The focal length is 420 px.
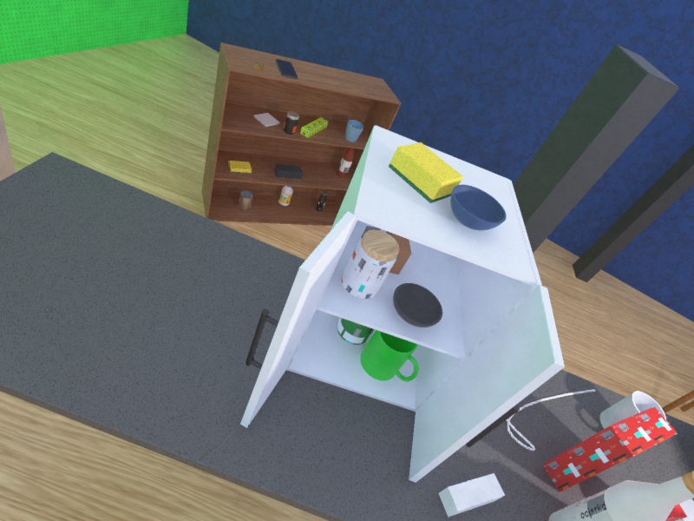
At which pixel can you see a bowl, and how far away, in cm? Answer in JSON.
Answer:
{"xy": [416, 305], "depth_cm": 80.4}

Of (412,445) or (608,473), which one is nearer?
(412,445)

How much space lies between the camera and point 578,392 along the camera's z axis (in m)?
1.096

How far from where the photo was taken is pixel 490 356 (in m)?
0.675

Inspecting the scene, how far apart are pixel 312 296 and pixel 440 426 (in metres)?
0.350

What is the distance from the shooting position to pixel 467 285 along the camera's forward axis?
0.857 meters

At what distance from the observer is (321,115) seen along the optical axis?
7.492 ft

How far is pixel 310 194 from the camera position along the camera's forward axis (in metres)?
2.679

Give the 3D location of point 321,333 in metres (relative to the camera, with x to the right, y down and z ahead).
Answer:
(-0.058, 0.165, 0.948)

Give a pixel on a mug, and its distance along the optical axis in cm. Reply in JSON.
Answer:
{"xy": [387, 359], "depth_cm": 86.2}

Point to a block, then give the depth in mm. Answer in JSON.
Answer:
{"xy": [471, 494], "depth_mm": 771}

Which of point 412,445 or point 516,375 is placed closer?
point 516,375

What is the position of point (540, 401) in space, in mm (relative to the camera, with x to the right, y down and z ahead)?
(473, 345, 1032)

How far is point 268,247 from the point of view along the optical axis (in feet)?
3.587

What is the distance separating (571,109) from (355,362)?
1.734 m

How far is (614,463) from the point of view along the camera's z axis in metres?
0.778

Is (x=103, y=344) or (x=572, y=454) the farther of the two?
(x=572, y=454)

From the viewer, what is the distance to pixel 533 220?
192.1 cm

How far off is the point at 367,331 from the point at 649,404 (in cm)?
72.8

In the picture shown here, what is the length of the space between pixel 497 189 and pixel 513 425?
21.43 inches
